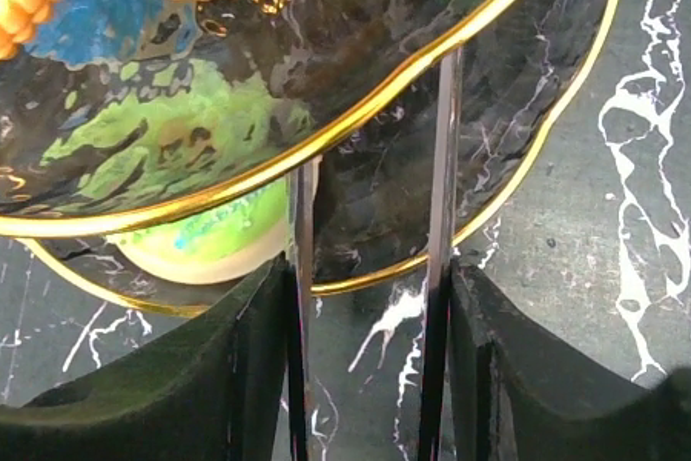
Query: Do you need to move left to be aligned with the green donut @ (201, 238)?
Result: Yes.
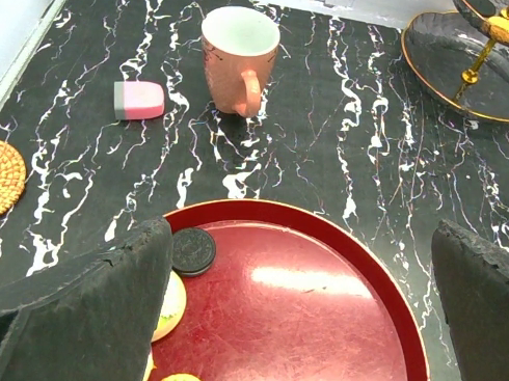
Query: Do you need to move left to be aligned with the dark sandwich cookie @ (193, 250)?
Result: Yes.
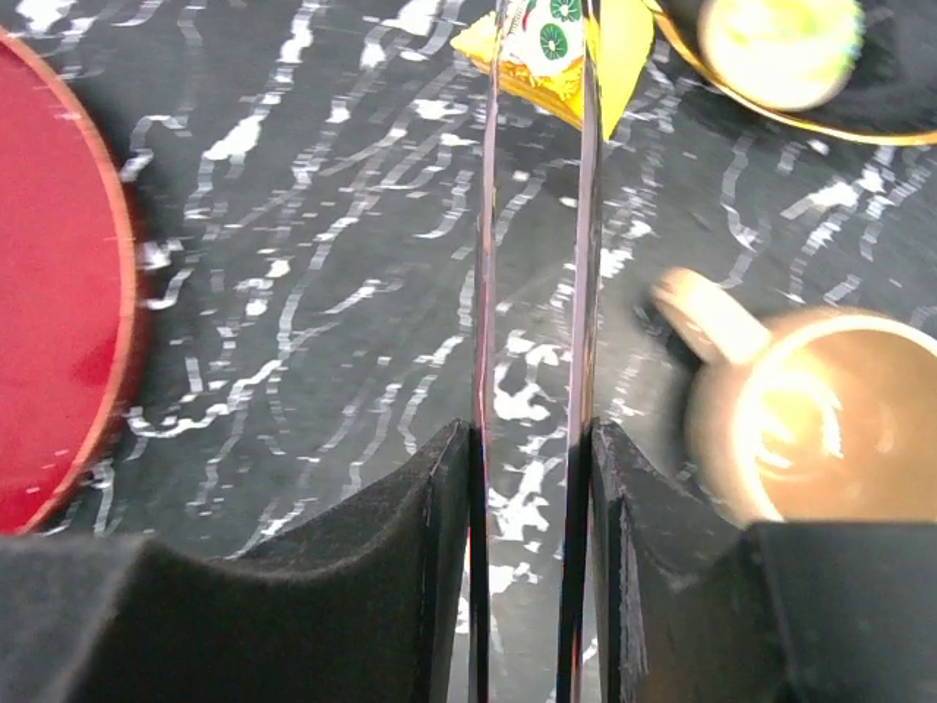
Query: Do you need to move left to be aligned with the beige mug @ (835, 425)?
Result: No.
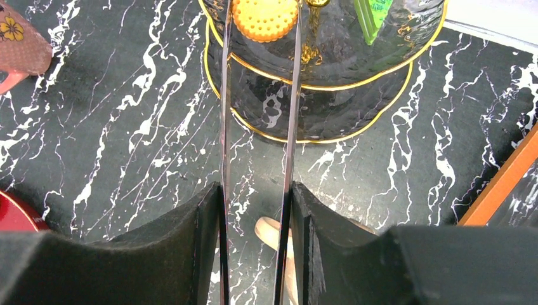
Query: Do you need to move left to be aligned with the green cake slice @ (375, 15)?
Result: No.
